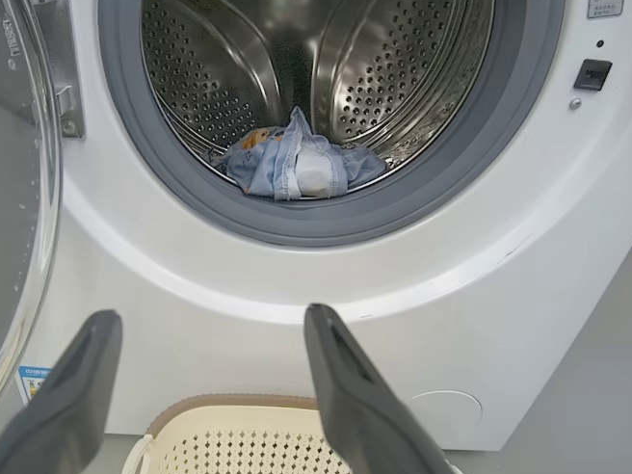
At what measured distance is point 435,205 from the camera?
16.39 inches

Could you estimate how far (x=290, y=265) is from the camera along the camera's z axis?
43.3cm

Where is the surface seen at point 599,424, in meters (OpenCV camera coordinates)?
(0.369, 0.248, 0.688)

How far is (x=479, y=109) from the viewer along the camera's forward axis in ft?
1.304

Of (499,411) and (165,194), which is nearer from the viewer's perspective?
(165,194)

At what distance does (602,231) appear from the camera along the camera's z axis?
17.01 inches

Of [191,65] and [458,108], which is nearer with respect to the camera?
[458,108]

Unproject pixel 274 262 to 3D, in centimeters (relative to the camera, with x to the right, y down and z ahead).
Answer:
(-3.9, 2.4, 42.9)

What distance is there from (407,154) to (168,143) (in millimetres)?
224

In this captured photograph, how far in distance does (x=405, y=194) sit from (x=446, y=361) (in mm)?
191

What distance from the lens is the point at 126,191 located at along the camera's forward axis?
1.199 ft

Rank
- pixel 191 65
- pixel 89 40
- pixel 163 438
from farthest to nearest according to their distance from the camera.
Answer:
pixel 191 65 → pixel 163 438 → pixel 89 40

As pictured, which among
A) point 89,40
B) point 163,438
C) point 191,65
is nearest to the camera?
point 89,40

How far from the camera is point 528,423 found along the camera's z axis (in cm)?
66.7

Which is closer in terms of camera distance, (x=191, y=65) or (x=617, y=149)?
(x=617, y=149)

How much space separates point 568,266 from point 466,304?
89 mm

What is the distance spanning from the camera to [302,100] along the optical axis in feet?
2.184

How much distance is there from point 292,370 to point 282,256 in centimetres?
13.1

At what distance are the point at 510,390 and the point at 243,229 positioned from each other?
1.112 ft

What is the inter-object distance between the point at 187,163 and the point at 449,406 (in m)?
0.383

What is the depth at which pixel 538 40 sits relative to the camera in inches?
13.82

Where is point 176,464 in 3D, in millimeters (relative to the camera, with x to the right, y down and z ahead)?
(-139, 231, 456)

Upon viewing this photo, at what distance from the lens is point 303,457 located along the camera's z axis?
1.641 ft
